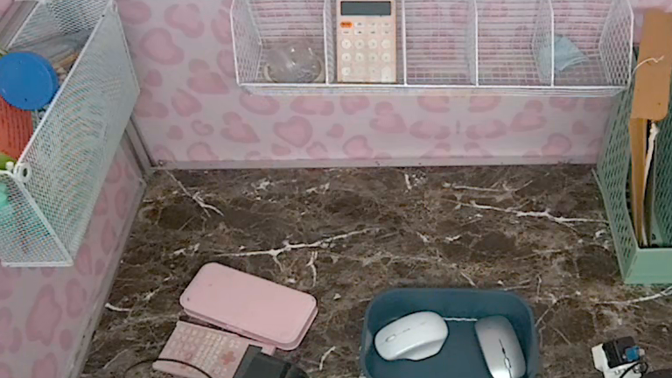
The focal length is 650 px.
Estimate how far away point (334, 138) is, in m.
1.233
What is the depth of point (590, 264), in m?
1.085
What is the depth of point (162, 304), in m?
1.044
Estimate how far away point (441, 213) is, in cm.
116.2
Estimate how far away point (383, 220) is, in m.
1.149
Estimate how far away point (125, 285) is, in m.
1.070
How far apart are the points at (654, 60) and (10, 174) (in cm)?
78.8
